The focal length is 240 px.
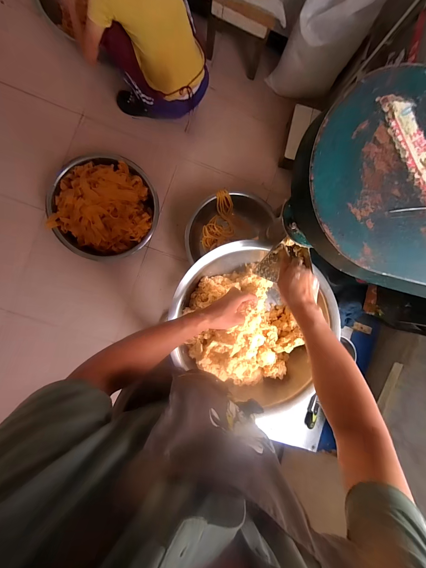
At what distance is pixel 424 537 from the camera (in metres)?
0.255

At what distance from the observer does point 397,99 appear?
13.02 inches

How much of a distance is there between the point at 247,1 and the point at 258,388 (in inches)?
66.89

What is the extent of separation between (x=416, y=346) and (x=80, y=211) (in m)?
1.510

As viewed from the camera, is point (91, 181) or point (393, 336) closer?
point (393, 336)

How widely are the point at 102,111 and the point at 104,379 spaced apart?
156.7cm

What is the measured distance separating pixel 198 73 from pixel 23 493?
1542mm

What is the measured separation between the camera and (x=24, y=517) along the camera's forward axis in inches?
6.73

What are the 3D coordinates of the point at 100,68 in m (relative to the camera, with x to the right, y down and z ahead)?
(-0.573, -1.095, 1.225)

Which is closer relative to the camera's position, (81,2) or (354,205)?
(354,205)

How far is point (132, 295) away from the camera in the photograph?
1.394 m

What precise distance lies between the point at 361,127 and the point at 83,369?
543mm

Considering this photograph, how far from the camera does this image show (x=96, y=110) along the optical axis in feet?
4.451

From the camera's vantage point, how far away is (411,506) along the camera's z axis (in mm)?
281

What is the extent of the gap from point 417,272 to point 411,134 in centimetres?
19.5

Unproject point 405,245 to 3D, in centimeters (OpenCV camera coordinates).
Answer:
(27.8, -5.5, 34.8)

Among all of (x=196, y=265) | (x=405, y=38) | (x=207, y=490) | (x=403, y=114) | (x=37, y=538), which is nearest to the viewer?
(x=37, y=538)

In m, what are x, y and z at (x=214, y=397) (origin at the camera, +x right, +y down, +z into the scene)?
(0.003, 0.182, 0.387)

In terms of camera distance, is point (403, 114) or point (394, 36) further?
point (394, 36)

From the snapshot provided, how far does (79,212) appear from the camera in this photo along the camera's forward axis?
44.77 inches

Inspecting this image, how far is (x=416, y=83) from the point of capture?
332 millimetres

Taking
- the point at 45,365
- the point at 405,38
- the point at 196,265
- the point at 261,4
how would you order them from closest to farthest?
1. the point at 196,265
2. the point at 405,38
3. the point at 261,4
4. the point at 45,365

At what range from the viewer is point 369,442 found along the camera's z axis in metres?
0.357
